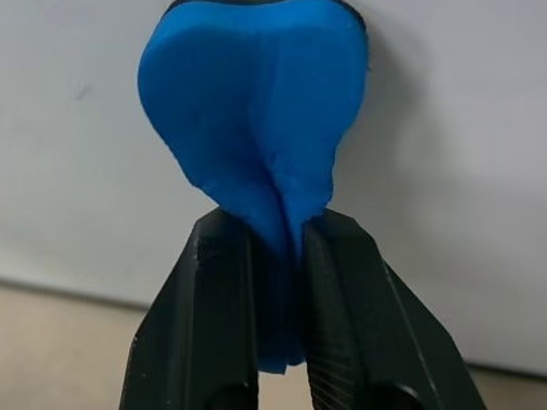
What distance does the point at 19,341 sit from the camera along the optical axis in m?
0.173

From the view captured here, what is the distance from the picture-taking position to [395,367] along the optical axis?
65mm

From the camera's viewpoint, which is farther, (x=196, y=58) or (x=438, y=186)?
(x=438, y=186)

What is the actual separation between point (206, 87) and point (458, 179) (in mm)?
57

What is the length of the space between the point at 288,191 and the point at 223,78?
0.068 ft

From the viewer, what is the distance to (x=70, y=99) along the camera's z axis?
10.1cm

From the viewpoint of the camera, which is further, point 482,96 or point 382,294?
point 482,96

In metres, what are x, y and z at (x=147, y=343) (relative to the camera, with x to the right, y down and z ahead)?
(-0.016, 0.017, 0.066)

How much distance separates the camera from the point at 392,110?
0.098 meters

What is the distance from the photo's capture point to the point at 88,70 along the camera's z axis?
9.6 cm

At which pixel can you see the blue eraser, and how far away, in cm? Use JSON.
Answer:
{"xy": [255, 111], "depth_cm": 8.0}

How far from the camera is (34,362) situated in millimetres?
171

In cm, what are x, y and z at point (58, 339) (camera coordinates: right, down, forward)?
(-7.2, 4.5, 17.2)

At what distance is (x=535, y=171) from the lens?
4.11 inches

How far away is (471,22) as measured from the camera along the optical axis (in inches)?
3.30

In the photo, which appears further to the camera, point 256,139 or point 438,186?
point 438,186

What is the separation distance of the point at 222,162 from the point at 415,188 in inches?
1.84

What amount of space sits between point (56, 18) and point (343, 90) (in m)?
0.053
